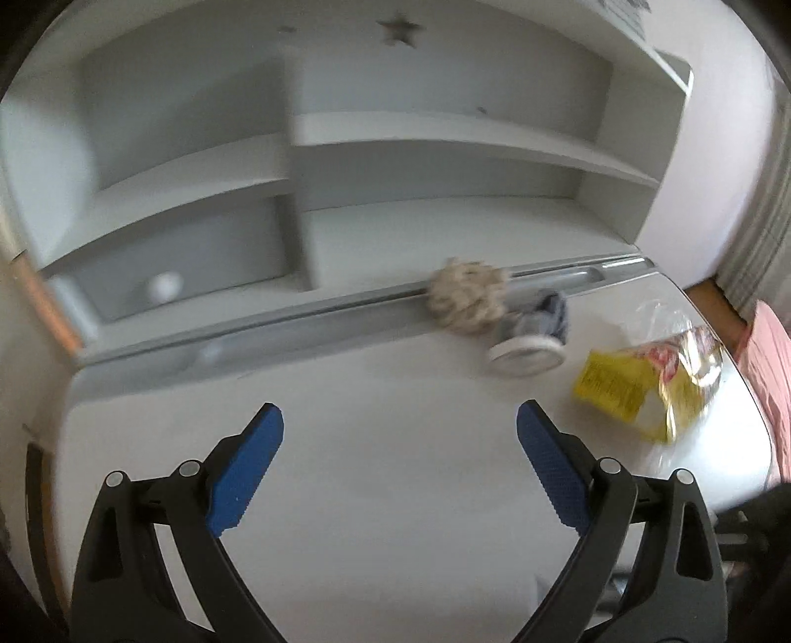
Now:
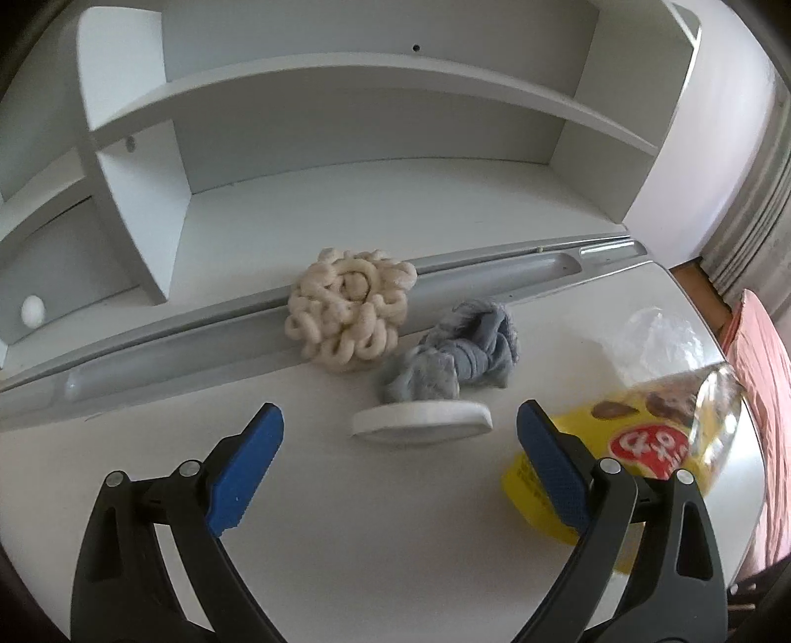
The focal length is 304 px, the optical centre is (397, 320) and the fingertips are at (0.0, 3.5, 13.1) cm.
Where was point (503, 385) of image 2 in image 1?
[564, 342]
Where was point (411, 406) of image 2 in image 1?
[526, 337]
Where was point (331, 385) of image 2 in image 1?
[461, 341]
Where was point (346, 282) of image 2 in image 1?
[470, 278]
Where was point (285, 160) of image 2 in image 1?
[385, 192]
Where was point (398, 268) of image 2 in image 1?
[499, 270]
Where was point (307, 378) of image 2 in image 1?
[445, 337]
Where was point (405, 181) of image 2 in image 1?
[475, 214]
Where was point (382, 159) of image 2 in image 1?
[454, 196]
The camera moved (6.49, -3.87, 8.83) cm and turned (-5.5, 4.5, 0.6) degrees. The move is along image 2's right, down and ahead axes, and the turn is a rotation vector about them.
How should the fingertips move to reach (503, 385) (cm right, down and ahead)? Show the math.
In image 1: (564, 342)
Lens distortion: significant, but it mostly cancels in the depth
Without the rotation = (564, 342) rotated by (5.5, -4.5, -0.6) degrees = (534, 311)
Disparity in y = 311 - 385 = -74 px
Pixels from centre = 311 - 320 = -9 px
Depth = (focal length * move down - pixels from centre * move ahead) / disparity = (304 * (-3.87) - (-9) * 8.83) / (-74) = (-1176.48 - (-79.47)) / (-74) = -1097.01 / (-74) = 14.8 cm
Right of the camera ≈ 5.5 cm
Down from the camera ≈ 3.4 cm
From the fingertips = (right, down, depth) - fingertips = (5.5, 3.4, 14.8) - (0.0, 3.5, 13.1) = (5.5, -0.1, 1.7) cm
Between the fingers? no
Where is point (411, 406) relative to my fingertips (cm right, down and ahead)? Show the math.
In image 1: (526, 337)
Lens distortion: small
Without the rotation = (526, 337) rotated by (5.5, -4.5, -0.6) degrees = (499, 307)
Disparity in y = 307 - 406 = -99 px
Pixels from centre = 307 - 320 = -13 px
Depth = (focal length * move down - pixels from centre * move ahead) / disparity = (304 * (-3.87) - (-13) * 8.83) / (-99) = (-1176.48 - (-114.79)) / (-99) = -1061.69 / (-99) = 10.7 cm
Right of the camera = (x - centre x) * depth / focal length = (411 - 397) * 10.7 / 304 = 0.5 cm
Down from the camera = (y - centre y) * depth / focal length = (406 - 320) * 10.7 / 304 = 3.0 cm
From the fingertips = (right, down, depth) - fingertips = (0.5, 3.0, 10.7) - (0.0, 3.5, 13.1) = (0.5, -0.5, -2.4) cm
Between the fingers? yes
